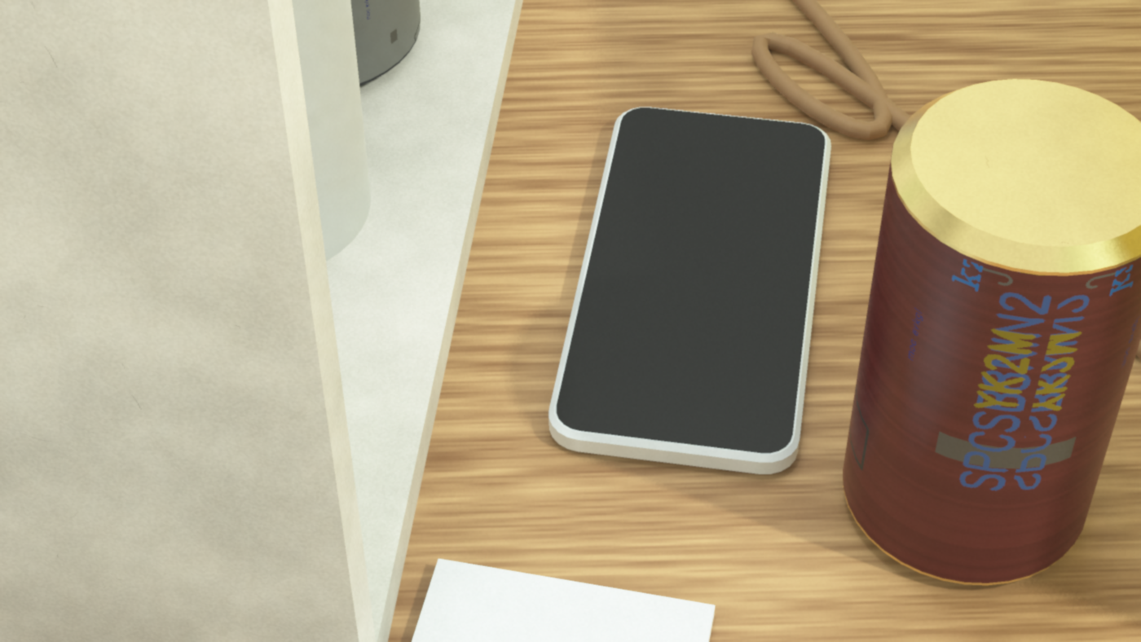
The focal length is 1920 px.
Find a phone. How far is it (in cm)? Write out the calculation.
Position in the image: (696, 293)
Endpoints: (580, 276), (813, 302)
Apparent size = sqrt((813 - 580)^2 + (302 - 276)^2) = 234 px
Physical size: about 7.0 cm
Depth = focal length * physical size / apparent size = 1920 * 7.0 / 234 = 57.4 cm
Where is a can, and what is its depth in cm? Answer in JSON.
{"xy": [997, 329], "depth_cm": 43.4}
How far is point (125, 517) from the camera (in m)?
0.424
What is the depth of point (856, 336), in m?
0.569
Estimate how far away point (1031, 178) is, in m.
0.434
